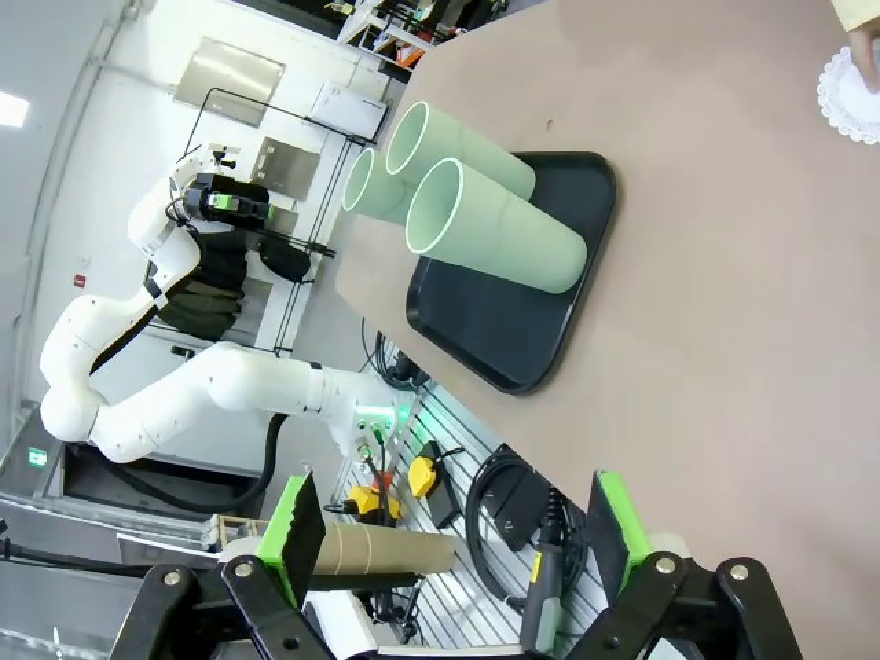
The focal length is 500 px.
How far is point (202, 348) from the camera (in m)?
3.979
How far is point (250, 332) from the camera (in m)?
4.232
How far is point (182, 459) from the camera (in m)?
4.261
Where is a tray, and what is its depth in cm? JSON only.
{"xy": [505, 329], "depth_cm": 54.7}
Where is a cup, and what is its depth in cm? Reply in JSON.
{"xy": [465, 220], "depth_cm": 38.0}
